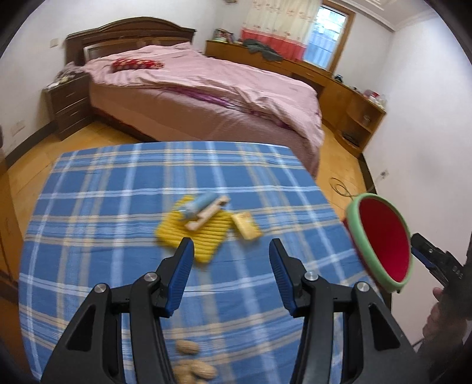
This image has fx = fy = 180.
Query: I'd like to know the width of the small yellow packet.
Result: Around 2.6 cm across.
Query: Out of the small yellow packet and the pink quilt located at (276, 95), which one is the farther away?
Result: The pink quilt sits farther back.
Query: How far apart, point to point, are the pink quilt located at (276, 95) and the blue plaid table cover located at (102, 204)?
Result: That's roughly 88.5 cm.
